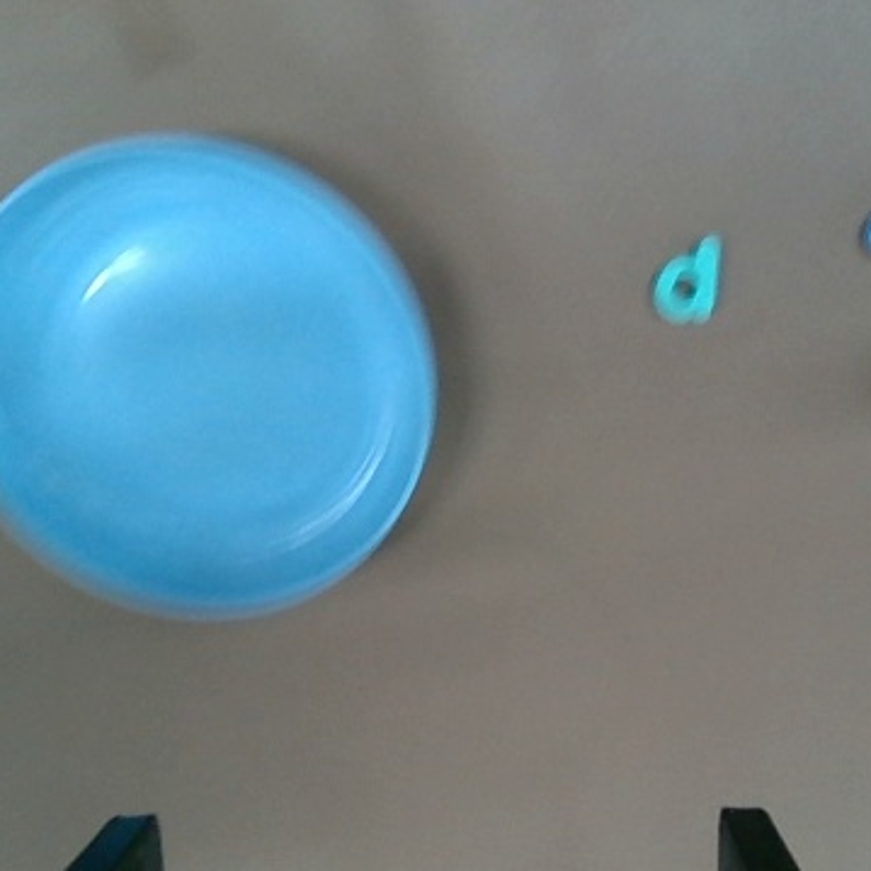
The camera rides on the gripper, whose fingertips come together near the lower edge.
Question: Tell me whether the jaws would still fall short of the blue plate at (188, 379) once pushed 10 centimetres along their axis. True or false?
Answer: True

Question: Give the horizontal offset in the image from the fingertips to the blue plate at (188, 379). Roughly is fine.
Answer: 0.13 metres to the left

